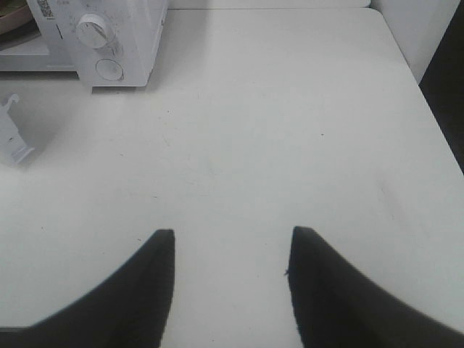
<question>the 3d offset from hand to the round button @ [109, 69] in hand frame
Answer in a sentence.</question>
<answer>To touch the round button @ [109, 69], the robot must shift its gripper 0.159 m left, 0.012 m up and 0.412 m forward.</answer>
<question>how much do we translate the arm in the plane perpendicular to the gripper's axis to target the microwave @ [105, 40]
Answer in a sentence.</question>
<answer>To aim the arm at the microwave @ [105, 40], jog it 0.146 m left and 0.051 m up.</answer>
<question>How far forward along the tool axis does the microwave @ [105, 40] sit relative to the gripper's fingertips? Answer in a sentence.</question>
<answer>Moving straight along its axis, the tool tip reaches the level of the microwave @ [105, 40] after 0.368 m.</answer>
